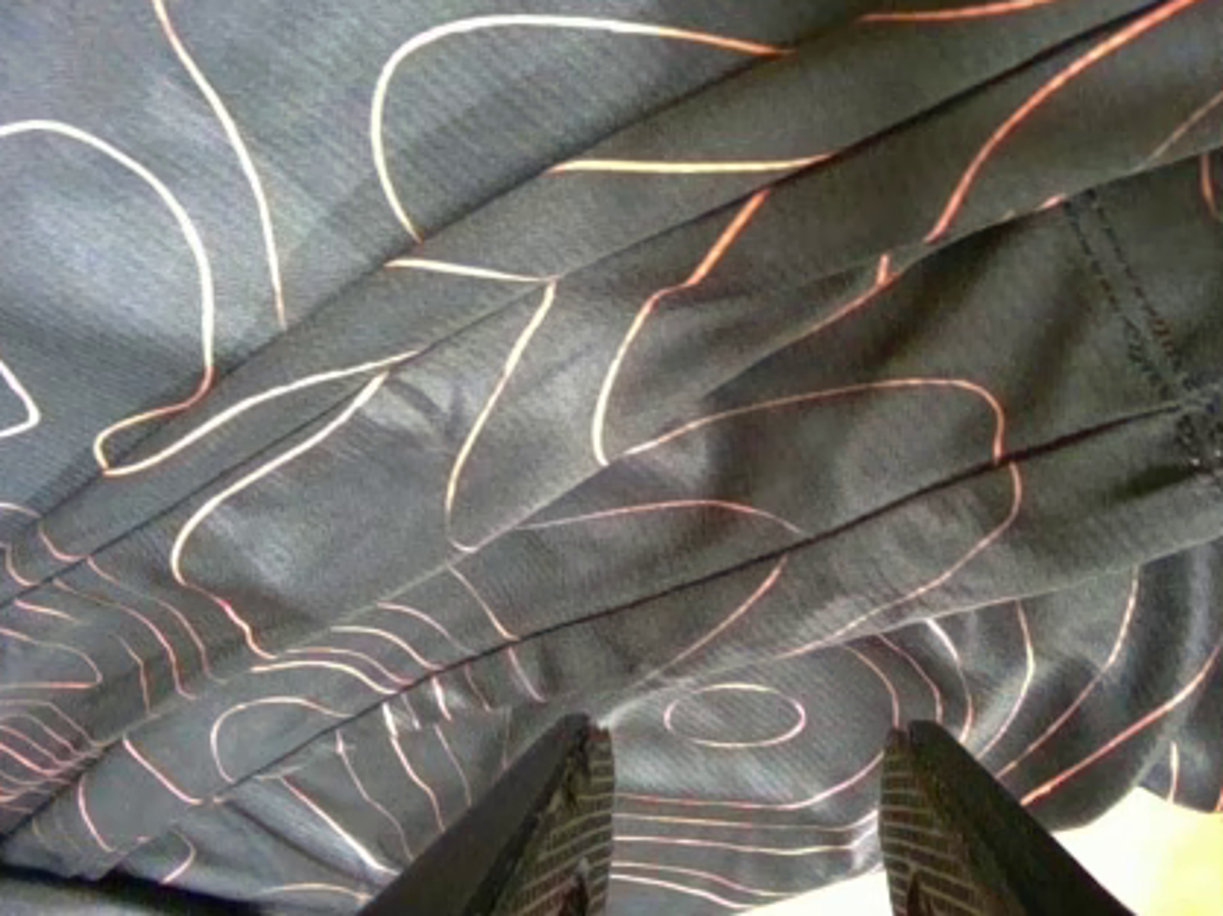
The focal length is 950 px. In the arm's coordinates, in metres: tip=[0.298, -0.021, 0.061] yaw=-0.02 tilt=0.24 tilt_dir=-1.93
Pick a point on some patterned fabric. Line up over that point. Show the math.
Patterned fabric: pixel (618, 308)
Spot straight below the gripper: (777, 410)
Gap right in the image ≈ -0.023 m
Gap up in the image ≈ 0.016 m
Image right, in the arm's axes = (cos(yaw), sin(yaw)) = (cos(-0.02), sin(-0.02)) = (1.000, -0.020)
Image up, in the arm's axes = (-sin(yaw), cos(yaw)) = (0.020, 1.000)
Move = gap right × image right + gap up × image up = -0.023 × (1.000, -0.020) + 0.016 × (0.020, 1.000) = (-0.023, 0.016) m
Target = tip + move = (0.298, -0.021) + (-0.023, 0.016) = (0.275, -0.005) m
Length of the move = √((-0.023)² + 0.016²) = 0.028 m
Already lined up (within 0.02 m)? 0.028 ≥ 0.02, so no
